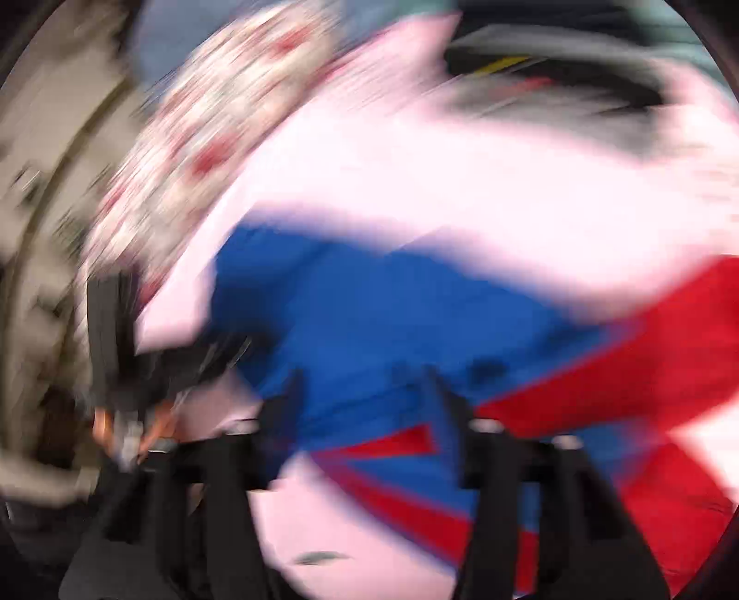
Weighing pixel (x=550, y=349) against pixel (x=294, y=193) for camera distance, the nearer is pixel (x=550, y=349).
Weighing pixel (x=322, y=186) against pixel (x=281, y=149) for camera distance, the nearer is pixel (x=322, y=186).
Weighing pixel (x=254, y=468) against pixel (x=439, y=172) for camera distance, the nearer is pixel (x=254, y=468).
